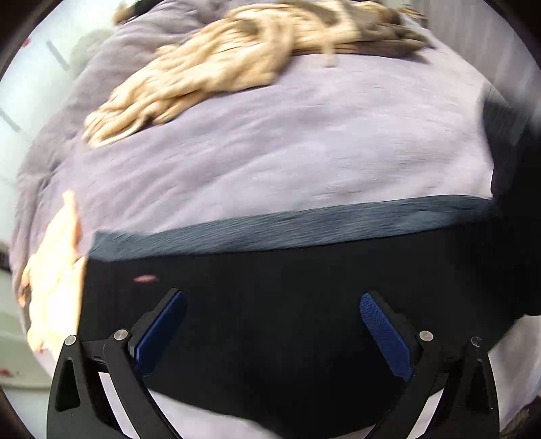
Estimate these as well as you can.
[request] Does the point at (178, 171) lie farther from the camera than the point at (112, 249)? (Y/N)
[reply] Y
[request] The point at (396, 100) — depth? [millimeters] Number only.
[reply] 216
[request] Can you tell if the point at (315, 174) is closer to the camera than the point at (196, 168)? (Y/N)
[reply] Y
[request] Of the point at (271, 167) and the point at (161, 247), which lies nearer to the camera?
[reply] point at (161, 247)
